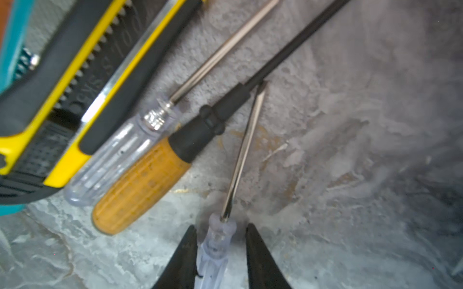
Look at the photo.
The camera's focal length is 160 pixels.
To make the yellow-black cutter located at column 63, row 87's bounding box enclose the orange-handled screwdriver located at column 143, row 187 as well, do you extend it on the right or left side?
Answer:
Right
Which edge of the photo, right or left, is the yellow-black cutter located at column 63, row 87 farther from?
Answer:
Right
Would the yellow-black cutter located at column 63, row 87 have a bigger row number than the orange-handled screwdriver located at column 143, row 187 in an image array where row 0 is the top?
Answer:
No
